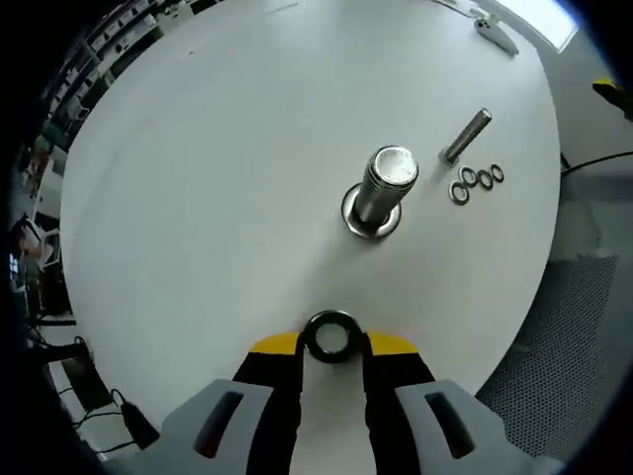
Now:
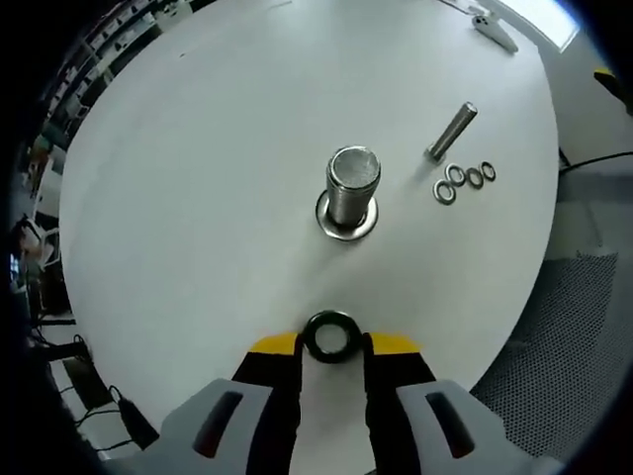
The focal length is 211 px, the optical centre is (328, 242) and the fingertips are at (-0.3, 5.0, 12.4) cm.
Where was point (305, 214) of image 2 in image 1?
[325, 213]
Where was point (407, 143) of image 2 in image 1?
[423, 146]
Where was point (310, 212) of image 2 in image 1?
[332, 210]
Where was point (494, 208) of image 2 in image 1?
[502, 209]
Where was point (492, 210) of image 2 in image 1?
[500, 211]
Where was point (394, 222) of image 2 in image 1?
[411, 222]
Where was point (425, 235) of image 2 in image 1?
[441, 234]
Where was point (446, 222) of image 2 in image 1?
[459, 223]
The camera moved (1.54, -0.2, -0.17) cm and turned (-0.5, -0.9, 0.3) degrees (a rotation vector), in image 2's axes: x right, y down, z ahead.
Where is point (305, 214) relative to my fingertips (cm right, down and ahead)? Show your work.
In image 1: (325, 213)
Lens distortion: small
Corrected for the turn = (325, 213) rotated by (0.5, 0.9, -0.3) degrees = (328, 211)
Parallax in x = 328 − 305 = 23 px
Pixels from centre = 328 − 328 = 0 px
Depth = (focal length × move right − pixels from centre × move ahead) ÷ parallax = (211 × 1.54 − 0 × (-0.17)) ÷ 23 = (324.94 − 0) ÷ 23 = 324.94 ÷ 23 = 14.1 cm
Right of the camera = (x − centre x) × depth ÷ focal length = (305 − 328) × 14.1 ÷ 211 = -1.5 cm
Down from the camera = (y − centre y) × depth ÷ focal length = (214 − 242) × 14.1 ÷ 211 = -1.9 cm
From the fingertips = (right, down, depth) − fingertips = (-1.5, -1.9, 14.1) − (-0.3, 5.0, 12.4) = (-1.2, -6.9, 1.7) cm
Between the fingers? no
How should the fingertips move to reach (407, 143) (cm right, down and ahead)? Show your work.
In image 1: (423, 146)
Lens distortion: too large to triangulate
Depth ≈ 14.3 cm
Right of the camera ≈ 6.2 cm
Down from the camera ≈ -7.7 cm
From the fingertips = (right, down, depth) − fingertips = (6.2, -7.7, 14.3) − (-0.3, 5.0, 12.4) = (6.5, -12.7, 1.9) cm
Between the fingers? no
